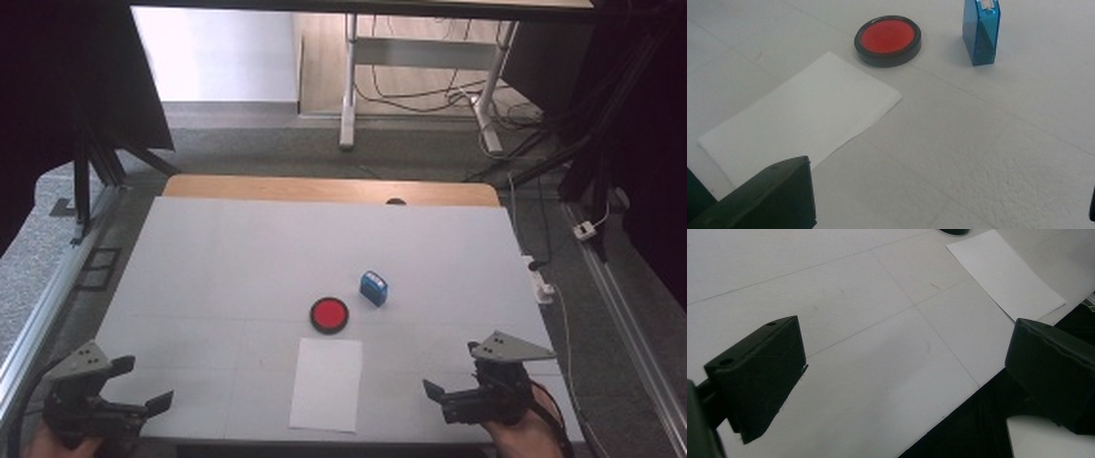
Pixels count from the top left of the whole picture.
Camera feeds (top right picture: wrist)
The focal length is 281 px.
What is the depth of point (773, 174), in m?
0.076
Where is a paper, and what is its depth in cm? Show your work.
Position in the image: (802, 121)
Edges: (726, 173), (872, 76)
Span in the image = sqrt((872 - 726)**2 + (173 - 76)**2) = 175 px
True span ~ 15.1 cm
Depth = focal length * true span / span in the image = 281 * 15.1 / 175 = 24.2 cm
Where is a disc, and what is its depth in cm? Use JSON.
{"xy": [888, 39], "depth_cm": 28.4}
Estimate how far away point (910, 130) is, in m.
0.237
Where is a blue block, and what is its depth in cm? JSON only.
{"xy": [981, 28], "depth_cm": 24.1}
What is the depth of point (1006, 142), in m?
0.224
